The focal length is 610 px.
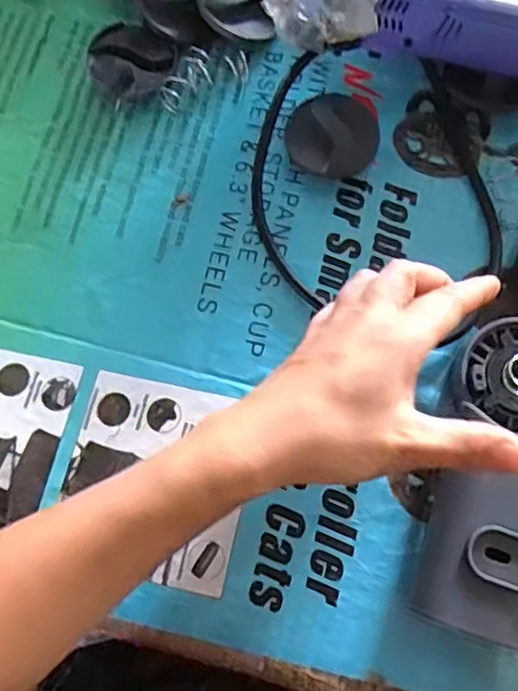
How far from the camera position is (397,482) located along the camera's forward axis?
32.9 cm

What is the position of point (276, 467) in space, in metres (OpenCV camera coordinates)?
(0.007, 0.051, 0.251)

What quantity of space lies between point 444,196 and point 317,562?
0.229 metres

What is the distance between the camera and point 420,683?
0.982 feet

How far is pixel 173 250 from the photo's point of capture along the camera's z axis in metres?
0.372

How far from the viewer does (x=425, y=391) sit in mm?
342

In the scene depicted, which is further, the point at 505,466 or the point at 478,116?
the point at 478,116

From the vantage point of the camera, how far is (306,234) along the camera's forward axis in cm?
36.9

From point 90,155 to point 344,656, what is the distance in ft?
1.087

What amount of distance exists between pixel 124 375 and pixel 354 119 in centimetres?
20.4

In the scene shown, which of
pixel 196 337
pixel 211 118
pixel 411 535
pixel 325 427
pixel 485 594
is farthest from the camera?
pixel 211 118

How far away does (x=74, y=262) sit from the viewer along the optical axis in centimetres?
37.5

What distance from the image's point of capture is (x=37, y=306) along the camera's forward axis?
37.4cm

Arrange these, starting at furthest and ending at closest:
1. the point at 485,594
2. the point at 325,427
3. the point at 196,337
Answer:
1. the point at 196,337
2. the point at 485,594
3. the point at 325,427

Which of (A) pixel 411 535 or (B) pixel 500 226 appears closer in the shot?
(A) pixel 411 535

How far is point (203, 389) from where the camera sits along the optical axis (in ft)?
1.148

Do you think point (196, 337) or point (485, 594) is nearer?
point (485, 594)

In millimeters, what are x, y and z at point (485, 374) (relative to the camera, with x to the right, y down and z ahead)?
(121, 16, 319)

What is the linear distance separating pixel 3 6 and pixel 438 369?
1.271 feet

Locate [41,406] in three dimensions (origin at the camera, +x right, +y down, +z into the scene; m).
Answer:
(-0.124, 0.035, 0.353)

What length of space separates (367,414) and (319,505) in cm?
9.3

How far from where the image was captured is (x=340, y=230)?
36.9cm

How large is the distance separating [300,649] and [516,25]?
0.355 metres
